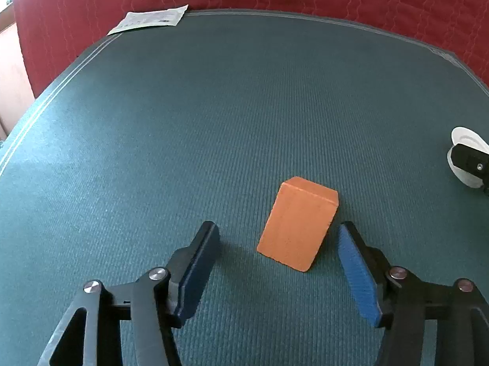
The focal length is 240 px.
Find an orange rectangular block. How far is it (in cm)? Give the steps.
Pixel: (298, 228)
Endpoints: (270, 212), (326, 234)
Apparent size = sqrt((326 - 270)^2 + (234 - 212)^2) = 60 px
Real size: about 3.1 cm
Distance from the camera = focal length * real size / apparent size = 240 * 3.1 / 60 = 12.4 cm
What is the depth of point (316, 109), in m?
0.221
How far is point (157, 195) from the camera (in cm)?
14.4
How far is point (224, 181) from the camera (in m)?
0.158
